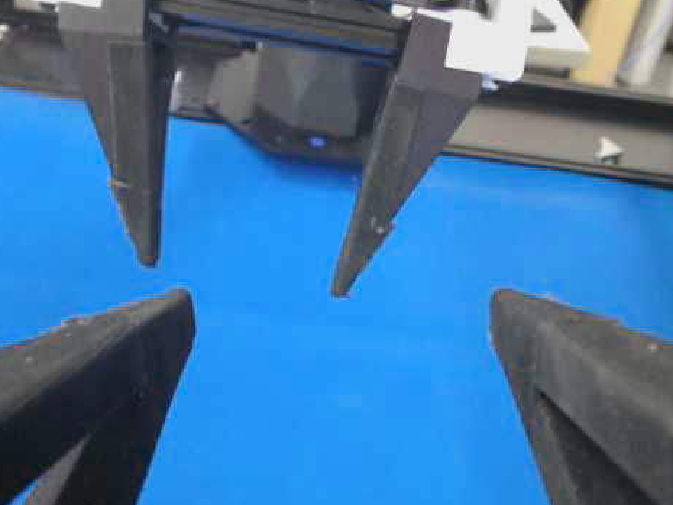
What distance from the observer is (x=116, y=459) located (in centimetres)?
12.7

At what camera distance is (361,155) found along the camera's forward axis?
76.6 centimetres

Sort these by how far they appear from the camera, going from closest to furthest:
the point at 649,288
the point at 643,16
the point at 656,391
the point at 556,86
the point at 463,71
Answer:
the point at 656,391
the point at 463,71
the point at 649,288
the point at 556,86
the point at 643,16

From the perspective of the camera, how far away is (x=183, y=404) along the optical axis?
0.537 meters

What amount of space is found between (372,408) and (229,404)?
0.085 meters

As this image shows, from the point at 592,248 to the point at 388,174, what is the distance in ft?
1.684

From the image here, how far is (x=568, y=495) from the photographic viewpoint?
123mm

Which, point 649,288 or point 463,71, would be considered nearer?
point 463,71

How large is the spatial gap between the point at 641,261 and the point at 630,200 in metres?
0.089

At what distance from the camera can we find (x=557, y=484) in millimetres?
127

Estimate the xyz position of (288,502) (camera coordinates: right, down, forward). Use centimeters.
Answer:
(-2.5, 13.2, 49.4)

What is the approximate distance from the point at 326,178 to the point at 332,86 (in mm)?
75

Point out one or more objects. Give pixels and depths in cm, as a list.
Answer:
- black frame rail [592,146]: 87.9 cm

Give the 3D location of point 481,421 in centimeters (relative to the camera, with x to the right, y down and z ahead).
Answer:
(8.8, 10.3, 56.8)

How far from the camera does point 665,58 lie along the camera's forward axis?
269.3 cm

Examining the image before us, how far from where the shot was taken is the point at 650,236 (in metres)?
0.761

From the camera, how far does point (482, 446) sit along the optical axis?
55.1cm

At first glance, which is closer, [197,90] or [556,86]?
[197,90]
